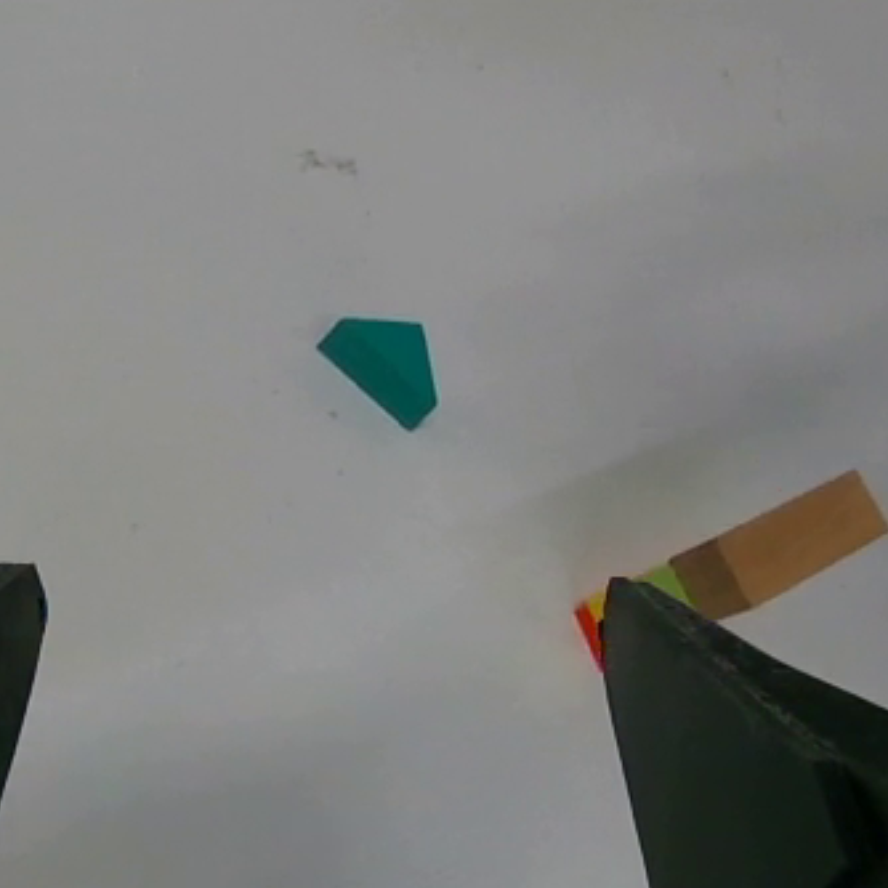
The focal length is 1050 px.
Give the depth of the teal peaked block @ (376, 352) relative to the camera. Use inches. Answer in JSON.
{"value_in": 15.0}

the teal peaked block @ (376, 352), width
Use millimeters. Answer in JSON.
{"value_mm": 43}

